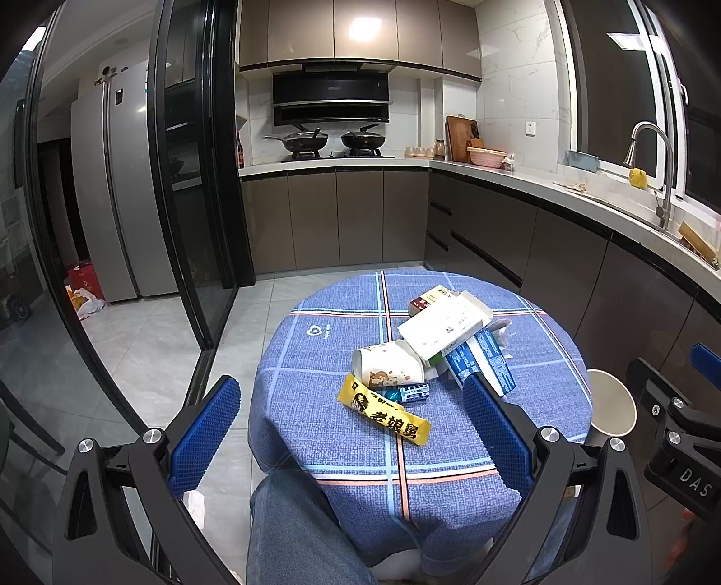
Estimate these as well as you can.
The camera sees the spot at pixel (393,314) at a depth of 52 cm.
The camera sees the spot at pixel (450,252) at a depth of 160 cm.
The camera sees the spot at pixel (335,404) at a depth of 33 cm.
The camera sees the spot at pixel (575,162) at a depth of 105 cm.
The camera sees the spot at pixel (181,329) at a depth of 139 cm.
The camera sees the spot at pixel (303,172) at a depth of 160 cm.
